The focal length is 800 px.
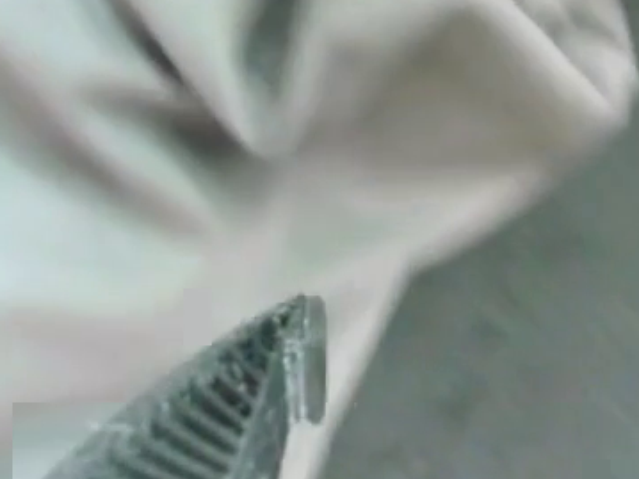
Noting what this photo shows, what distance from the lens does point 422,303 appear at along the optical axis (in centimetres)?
17.9

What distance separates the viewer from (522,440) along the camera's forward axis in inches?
7.14

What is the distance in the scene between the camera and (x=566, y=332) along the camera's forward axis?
0.18m

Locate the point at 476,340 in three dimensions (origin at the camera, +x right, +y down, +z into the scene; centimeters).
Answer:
(3.6, 2.3, 18.2)

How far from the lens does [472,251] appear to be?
17.8 centimetres

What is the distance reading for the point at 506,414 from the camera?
0.596 feet

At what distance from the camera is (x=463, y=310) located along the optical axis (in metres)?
0.18

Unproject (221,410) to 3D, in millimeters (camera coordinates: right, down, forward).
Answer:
(-12, 22, 106)

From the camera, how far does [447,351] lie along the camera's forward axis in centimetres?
18.2

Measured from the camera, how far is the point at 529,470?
18.1 cm

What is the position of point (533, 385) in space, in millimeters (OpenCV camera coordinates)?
(49, 33, 181)

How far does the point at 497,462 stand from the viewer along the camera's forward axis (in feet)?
0.60
